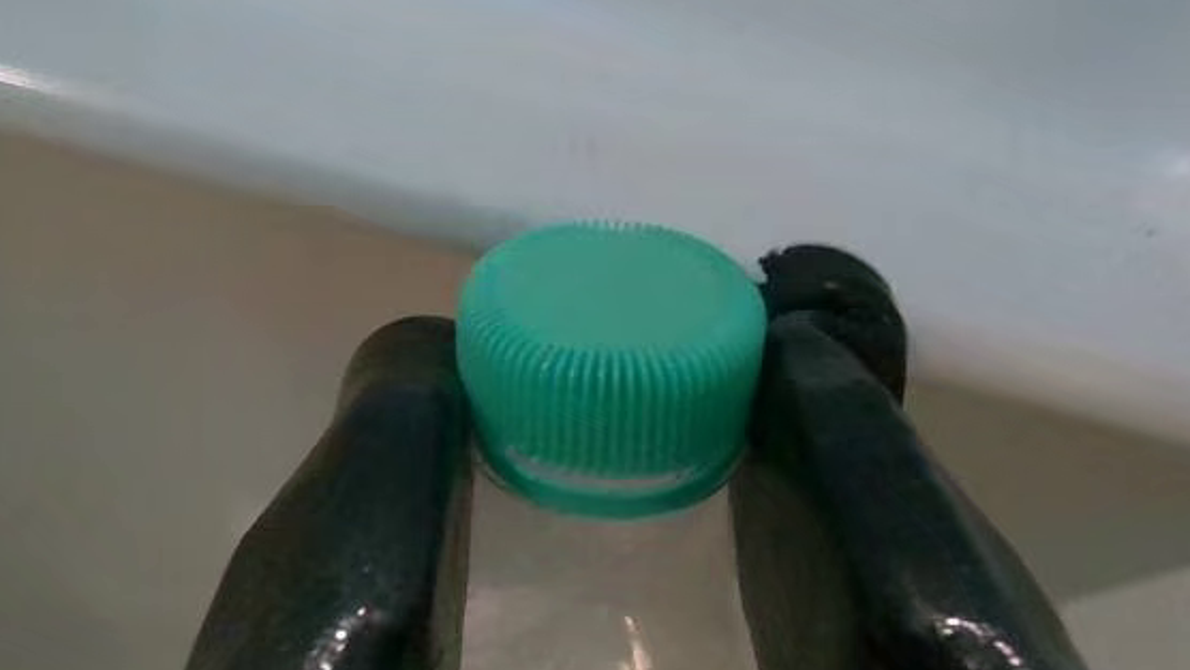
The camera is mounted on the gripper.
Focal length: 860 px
The breadth of the green cap is about 2.8 centimetres.
The green cap appears at a camera distance of 7.7 centimetres.
